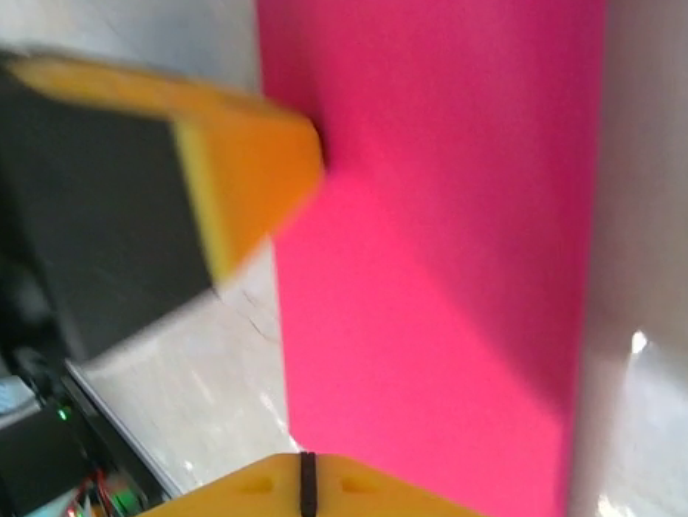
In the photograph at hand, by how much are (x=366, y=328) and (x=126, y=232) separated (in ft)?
0.216

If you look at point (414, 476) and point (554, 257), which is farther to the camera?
point (414, 476)

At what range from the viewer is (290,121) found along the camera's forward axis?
0.124 metres

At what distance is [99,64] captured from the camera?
0.128m

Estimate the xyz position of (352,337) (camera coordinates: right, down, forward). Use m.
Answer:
(0.002, 0.021, 0.153)

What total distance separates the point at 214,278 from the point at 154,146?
1.14 inches

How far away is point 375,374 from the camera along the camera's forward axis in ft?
0.497

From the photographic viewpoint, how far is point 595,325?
103 mm

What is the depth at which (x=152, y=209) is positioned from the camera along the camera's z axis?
0.107 m

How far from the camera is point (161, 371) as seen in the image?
0.265m

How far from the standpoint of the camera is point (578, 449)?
0.114 m

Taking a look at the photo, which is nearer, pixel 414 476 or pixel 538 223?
pixel 538 223

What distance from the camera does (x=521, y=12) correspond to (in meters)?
0.094

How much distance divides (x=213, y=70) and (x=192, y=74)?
1.1 centimetres

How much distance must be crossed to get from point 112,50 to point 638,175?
174mm

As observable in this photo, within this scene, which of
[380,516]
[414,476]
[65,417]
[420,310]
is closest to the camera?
[380,516]

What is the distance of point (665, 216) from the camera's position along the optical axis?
0.090 m

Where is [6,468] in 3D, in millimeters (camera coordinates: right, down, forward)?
(-208, 130, 340)

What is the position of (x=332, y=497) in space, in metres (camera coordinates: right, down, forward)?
(-0.001, 0.031, 0.074)

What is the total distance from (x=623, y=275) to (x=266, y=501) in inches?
2.62

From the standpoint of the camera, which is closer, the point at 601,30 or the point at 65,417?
the point at 601,30

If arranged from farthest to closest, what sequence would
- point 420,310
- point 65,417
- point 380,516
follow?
point 65,417 > point 420,310 > point 380,516

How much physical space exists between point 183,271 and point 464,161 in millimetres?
58
